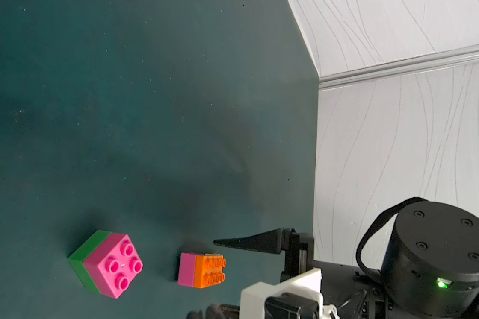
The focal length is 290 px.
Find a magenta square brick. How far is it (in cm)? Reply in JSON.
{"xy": [113, 264], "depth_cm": 20.8}
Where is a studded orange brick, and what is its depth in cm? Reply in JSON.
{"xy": [210, 264], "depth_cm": 31.7}
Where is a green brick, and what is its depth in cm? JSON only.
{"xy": [81, 253], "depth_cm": 21.9}
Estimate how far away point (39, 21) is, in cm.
21.2
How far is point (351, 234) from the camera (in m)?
0.79
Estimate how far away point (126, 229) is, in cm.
26.7
